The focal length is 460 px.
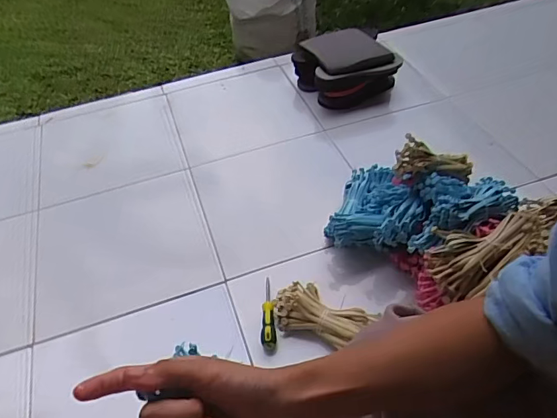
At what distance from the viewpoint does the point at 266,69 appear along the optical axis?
1.481 metres

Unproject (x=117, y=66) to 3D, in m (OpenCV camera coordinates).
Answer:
(-0.717, -0.635, 2.042)

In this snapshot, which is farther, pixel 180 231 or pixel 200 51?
pixel 200 51

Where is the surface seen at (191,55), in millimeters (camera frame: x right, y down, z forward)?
(-402, -708, 2119)

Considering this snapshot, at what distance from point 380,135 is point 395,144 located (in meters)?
0.070

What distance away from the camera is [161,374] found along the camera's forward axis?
0.919 feet

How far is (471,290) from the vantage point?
760mm

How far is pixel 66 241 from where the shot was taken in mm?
1262

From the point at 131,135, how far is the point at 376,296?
85.6 centimetres

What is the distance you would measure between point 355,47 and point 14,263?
113.0 cm

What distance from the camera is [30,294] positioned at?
126.8cm

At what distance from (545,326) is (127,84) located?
1.985 m

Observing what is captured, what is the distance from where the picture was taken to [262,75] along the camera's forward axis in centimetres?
147.0

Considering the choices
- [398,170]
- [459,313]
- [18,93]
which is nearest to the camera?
[459,313]

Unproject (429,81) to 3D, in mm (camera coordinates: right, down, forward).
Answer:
(439, -369, 1332)

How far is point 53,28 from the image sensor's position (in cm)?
224.1

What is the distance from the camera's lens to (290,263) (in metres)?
1.004

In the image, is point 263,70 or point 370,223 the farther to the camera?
point 263,70

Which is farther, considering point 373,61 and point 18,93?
point 18,93

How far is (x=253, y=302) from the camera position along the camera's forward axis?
3.156 feet

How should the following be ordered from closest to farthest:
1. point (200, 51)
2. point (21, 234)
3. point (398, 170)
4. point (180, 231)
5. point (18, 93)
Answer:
1. point (398, 170)
2. point (21, 234)
3. point (180, 231)
4. point (18, 93)
5. point (200, 51)

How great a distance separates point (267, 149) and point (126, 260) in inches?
22.12

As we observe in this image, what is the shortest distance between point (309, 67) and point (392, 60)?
23.3 centimetres
